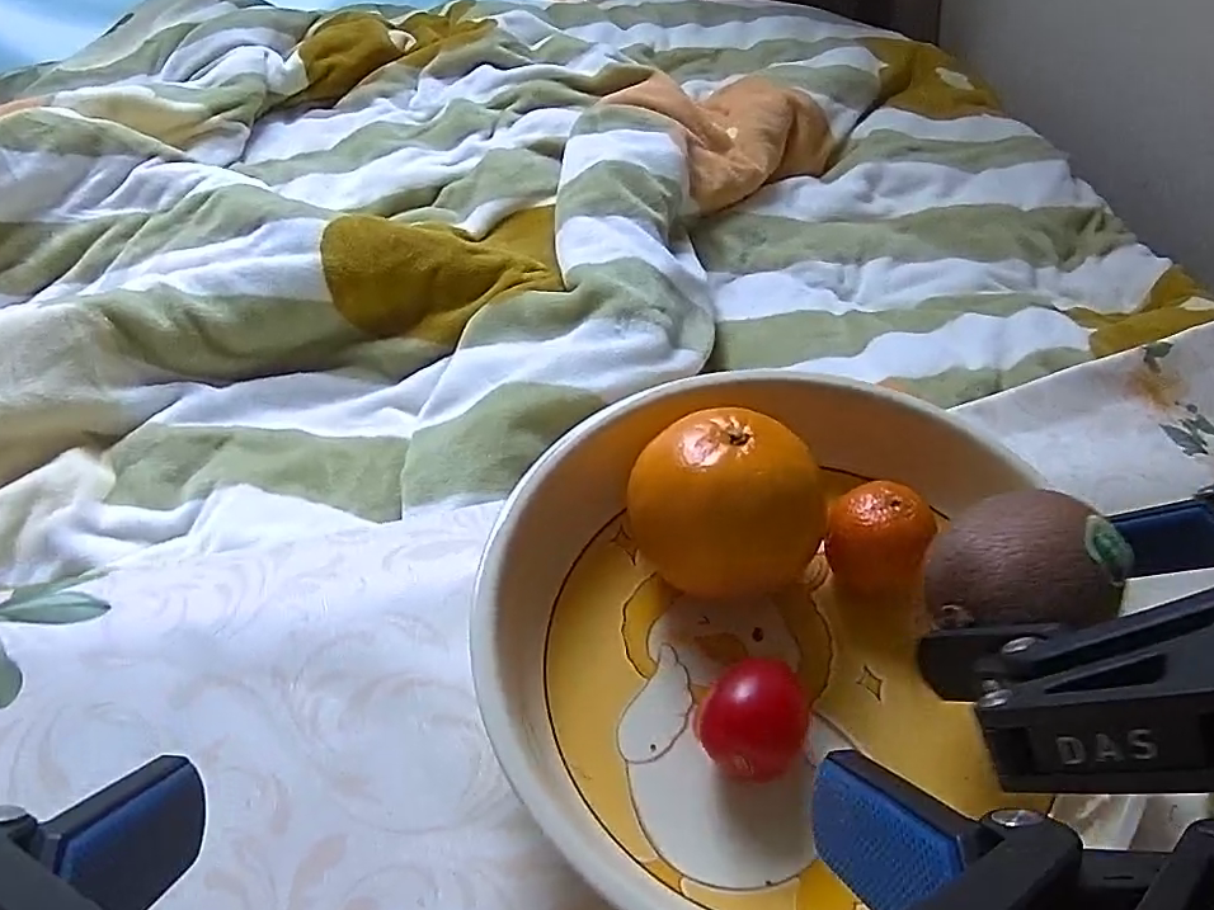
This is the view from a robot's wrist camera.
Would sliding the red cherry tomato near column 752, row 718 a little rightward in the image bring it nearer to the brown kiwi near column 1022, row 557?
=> yes
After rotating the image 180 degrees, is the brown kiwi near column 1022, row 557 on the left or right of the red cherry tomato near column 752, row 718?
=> left
